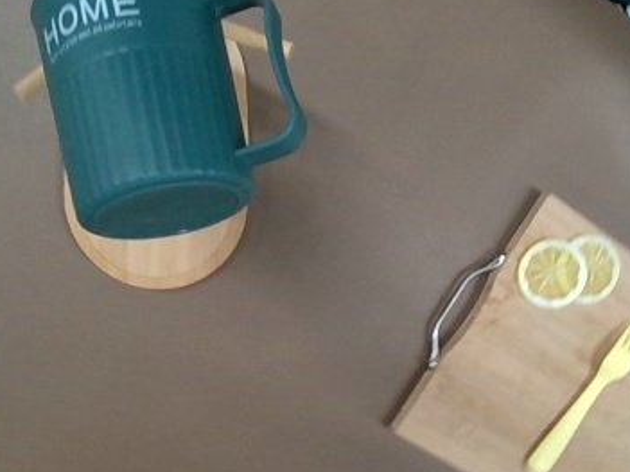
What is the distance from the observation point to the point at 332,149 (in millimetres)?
566

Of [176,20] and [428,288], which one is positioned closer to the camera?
[176,20]

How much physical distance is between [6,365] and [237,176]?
346mm

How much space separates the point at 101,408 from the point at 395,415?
0.246 metres

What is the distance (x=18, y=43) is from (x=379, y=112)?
0.274 metres

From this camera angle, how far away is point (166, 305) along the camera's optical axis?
1.823ft

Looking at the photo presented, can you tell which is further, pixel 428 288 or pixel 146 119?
pixel 428 288

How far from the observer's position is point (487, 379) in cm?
58.3

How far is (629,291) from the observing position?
23.40 inches

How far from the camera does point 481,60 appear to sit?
0.576 metres

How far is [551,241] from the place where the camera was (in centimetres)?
57.5

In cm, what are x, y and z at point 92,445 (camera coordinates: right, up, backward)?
(-18.2, -17.1, -55.5)

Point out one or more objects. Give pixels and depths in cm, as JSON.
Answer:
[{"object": "mug", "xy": [148, 101], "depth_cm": 28.2}]

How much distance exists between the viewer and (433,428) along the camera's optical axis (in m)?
0.580

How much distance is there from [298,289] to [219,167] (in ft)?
0.961

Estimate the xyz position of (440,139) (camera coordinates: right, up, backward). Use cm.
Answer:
(10.2, 7.8, -57.7)

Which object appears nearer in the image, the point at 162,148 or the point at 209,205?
the point at 162,148

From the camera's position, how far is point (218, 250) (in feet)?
1.801
